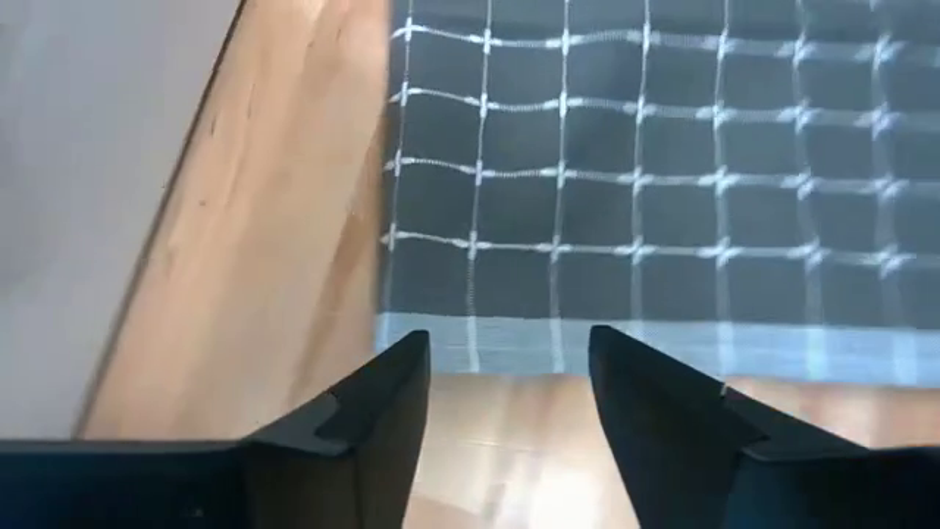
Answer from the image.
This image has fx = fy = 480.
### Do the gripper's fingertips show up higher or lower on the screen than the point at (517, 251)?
Lower

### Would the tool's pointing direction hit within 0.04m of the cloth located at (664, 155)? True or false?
False

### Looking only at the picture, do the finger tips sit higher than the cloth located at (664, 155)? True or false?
False

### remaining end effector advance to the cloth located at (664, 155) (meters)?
0.114m

